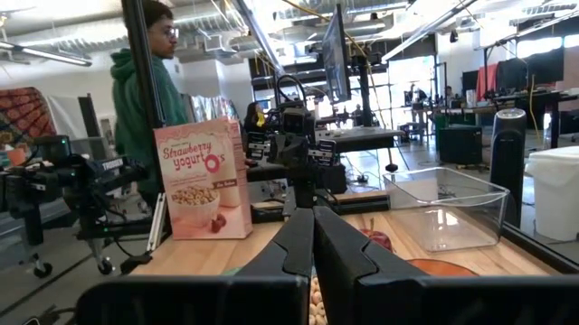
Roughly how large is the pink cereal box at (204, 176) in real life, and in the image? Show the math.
Physical size ≈ 26.5 cm
Edges: (195, 124), (215, 237)
Size in pixels = √((215 - 195)² + (237 - 124)²) = 115 px
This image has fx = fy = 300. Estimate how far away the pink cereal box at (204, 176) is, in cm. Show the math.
Depth = focal length · physical size / size in pixels = 300 · 26.5 / 115 = 69.1 cm
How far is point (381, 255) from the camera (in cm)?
6.8
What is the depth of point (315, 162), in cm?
61.1
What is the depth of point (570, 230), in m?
2.134
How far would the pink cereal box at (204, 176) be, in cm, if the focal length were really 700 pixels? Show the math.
Depth = focal length · physical size / size in pixels = 700 · 26.5 / 115 = 161.3 cm
